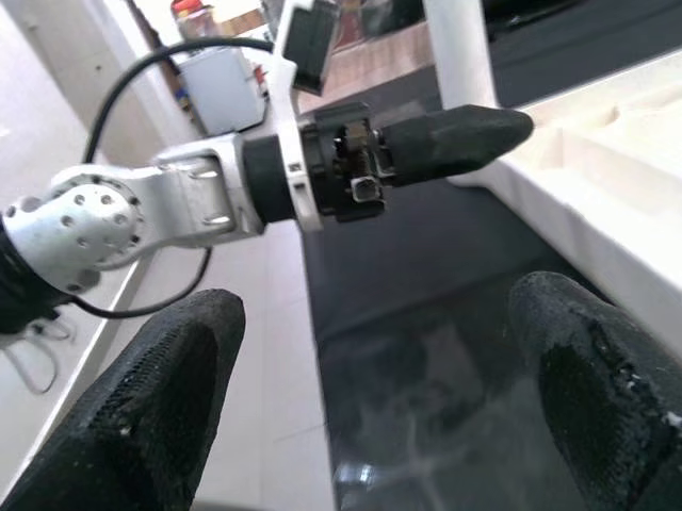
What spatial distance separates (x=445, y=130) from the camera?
7.54 inches

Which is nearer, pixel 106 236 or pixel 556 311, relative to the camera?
pixel 556 311

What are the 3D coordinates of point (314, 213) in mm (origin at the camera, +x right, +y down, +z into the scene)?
(-13, -18, 208)

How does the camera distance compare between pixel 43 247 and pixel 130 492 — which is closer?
pixel 130 492

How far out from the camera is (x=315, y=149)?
19.7 cm

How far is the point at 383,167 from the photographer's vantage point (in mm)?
200

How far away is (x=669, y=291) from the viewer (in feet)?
0.482

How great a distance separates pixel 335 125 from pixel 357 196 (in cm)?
3.3

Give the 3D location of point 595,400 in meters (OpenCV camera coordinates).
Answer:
(0.039, 0.023, 0.065)

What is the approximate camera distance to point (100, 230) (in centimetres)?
20.4

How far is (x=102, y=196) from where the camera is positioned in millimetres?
201

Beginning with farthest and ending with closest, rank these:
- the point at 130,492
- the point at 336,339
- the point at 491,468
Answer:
the point at 336,339 → the point at 491,468 → the point at 130,492

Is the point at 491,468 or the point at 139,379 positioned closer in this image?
the point at 139,379

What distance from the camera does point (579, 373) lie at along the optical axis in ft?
0.229

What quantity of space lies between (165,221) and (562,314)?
185 millimetres

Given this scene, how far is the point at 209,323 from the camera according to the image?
0.271ft

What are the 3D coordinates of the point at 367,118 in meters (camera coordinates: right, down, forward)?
(0.011, -0.058, 0.188)

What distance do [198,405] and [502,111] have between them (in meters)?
0.180

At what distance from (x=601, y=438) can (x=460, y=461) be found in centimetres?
12.9

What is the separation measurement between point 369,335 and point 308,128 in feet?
0.418

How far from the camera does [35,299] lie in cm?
22.2

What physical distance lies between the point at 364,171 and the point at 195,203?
0.276 ft

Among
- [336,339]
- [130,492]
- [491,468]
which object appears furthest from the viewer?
[336,339]
